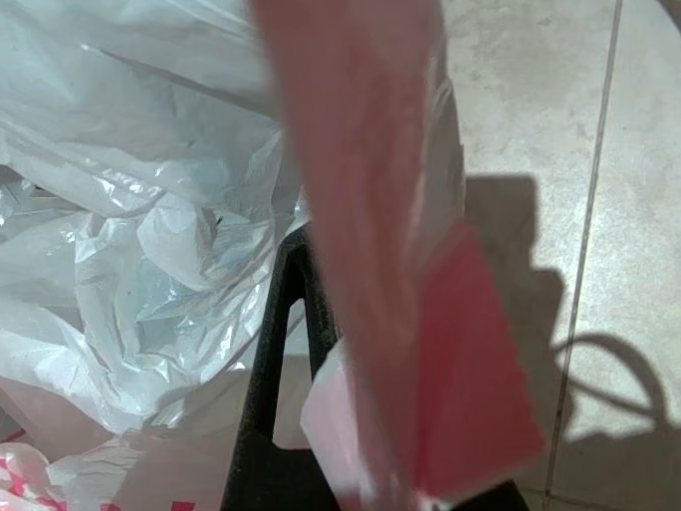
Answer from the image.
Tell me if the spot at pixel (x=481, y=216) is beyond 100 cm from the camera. No
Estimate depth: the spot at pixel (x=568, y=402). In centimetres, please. 44.5 cm
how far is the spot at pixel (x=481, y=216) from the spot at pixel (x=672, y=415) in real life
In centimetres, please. 17.7 cm
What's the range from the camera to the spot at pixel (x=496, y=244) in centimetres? 45.9 cm
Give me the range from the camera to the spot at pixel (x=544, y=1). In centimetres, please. 43.4 cm
